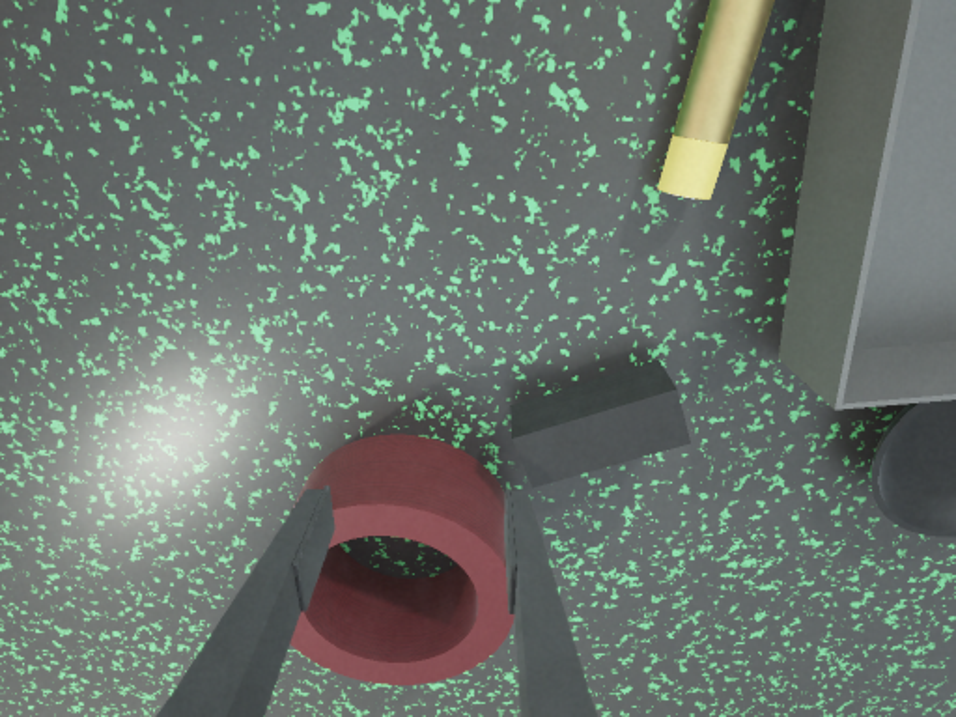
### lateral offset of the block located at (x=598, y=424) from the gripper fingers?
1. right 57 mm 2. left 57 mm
1

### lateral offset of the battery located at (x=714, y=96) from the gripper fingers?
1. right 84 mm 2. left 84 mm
1

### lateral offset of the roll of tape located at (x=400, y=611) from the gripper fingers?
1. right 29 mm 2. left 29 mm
2

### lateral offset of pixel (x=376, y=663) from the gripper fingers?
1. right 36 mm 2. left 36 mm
2

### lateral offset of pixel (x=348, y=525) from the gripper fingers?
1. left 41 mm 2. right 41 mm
1

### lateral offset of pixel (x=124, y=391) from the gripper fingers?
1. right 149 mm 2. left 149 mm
2

